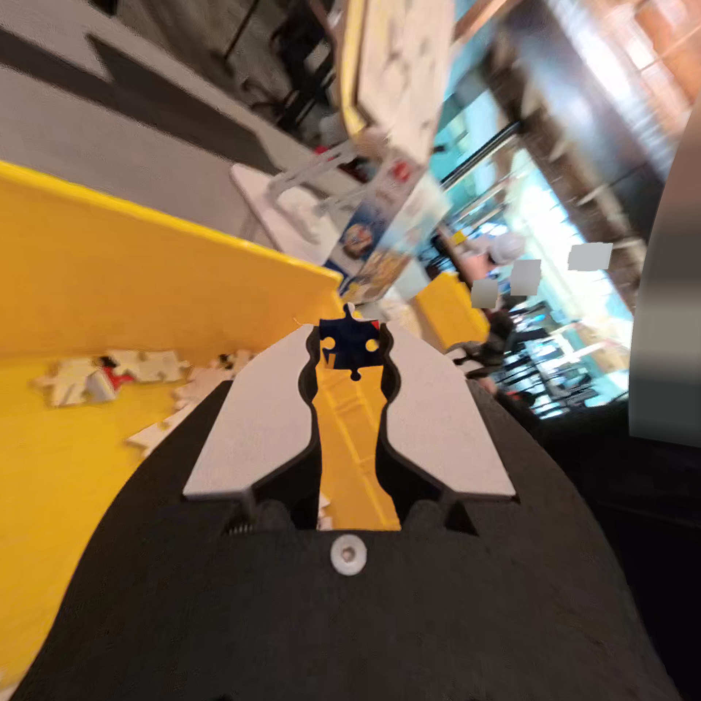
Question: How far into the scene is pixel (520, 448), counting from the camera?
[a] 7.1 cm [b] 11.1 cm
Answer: a

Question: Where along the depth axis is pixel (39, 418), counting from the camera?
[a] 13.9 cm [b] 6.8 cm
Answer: a

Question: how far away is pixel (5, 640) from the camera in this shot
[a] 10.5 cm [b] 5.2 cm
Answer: a

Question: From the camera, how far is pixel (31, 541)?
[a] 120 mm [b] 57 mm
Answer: a

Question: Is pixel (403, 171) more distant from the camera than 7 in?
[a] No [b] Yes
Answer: b

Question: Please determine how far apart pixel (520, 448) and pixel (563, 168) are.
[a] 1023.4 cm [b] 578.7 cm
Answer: b

